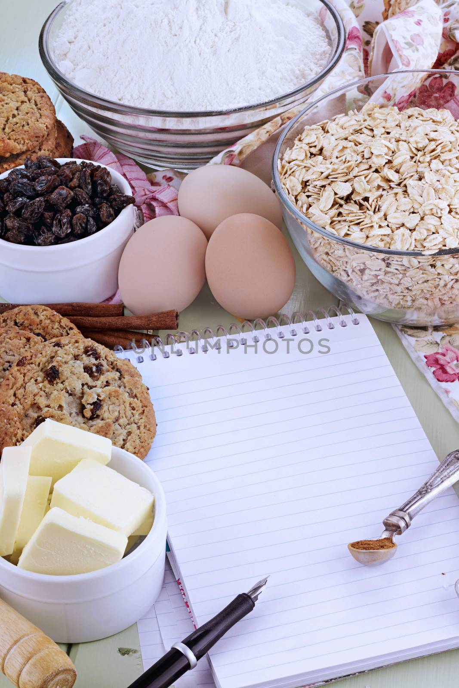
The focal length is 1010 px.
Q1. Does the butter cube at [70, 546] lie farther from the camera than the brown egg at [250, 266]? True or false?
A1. False.

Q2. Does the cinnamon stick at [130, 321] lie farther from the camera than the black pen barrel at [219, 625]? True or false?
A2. True.

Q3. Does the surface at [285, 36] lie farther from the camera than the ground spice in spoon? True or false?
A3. True.

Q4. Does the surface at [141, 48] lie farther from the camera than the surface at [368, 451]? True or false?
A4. True.

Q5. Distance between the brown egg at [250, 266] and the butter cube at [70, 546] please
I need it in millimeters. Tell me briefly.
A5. Looks like 201mm.

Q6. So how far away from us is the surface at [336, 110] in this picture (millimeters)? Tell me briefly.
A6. I'd say 630mm.

